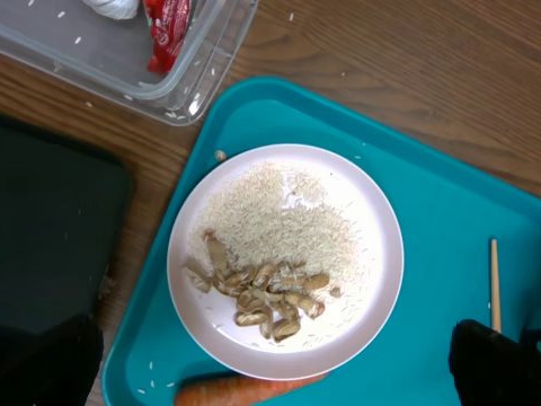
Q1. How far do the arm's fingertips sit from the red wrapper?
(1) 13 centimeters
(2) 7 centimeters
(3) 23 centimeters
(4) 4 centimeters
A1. 3

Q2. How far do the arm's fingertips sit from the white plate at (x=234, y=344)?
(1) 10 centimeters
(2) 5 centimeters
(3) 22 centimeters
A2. 3

